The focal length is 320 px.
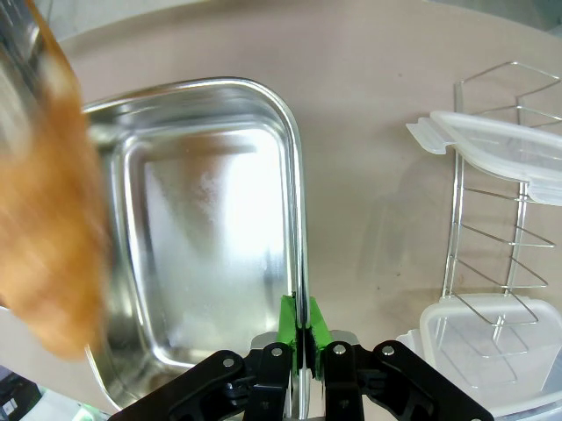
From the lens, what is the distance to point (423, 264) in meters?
0.318

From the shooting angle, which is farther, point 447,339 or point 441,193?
point 447,339

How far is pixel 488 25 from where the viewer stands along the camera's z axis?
0.855ft

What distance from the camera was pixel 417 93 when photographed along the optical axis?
288 mm

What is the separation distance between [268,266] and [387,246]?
126mm

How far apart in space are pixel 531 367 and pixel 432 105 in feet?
1.058

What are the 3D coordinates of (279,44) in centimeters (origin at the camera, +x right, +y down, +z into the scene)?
(-0.1, -17.9, 29.6)

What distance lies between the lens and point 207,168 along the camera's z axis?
30.5cm

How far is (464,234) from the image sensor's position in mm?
307

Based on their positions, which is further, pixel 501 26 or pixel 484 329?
pixel 484 329

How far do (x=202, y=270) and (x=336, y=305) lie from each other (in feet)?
0.501

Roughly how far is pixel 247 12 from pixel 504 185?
1.113 feet

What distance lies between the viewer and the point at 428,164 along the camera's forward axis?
300 millimetres

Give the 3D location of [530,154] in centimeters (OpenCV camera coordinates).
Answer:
(27.2, -6.8, 26.6)

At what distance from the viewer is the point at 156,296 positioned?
0.351 m

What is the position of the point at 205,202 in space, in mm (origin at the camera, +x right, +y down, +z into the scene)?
(-77, -16, 317)

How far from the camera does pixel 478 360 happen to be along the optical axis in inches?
12.95

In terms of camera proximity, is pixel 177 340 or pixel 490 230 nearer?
pixel 490 230

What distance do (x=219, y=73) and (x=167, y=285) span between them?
245mm

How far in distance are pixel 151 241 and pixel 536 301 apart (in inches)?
18.26

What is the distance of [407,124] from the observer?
29.5 centimetres
